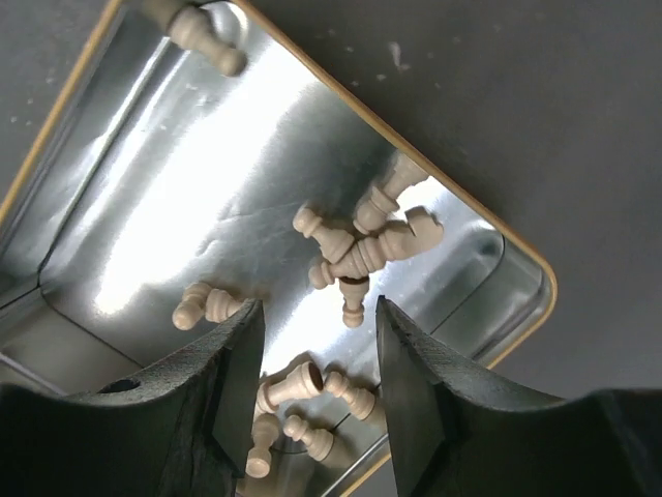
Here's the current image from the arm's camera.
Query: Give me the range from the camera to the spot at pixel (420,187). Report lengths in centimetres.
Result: Looking through the camera, the spot at pixel (420,187) is about 18.9 centimetres away.
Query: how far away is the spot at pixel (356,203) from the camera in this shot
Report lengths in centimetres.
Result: The spot at pixel (356,203) appears at a camera distance of 19.3 centimetres.
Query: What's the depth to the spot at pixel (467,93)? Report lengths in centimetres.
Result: Along the camera's viewing axis, the spot at pixel (467,93) is 17.9 centimetres out.
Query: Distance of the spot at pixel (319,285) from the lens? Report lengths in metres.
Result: The distance between the lens and the spot at pixel (319,285) is 0.202 metres.
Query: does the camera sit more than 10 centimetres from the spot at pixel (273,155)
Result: Yes.
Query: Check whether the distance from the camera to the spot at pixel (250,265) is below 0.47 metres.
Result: Yes.
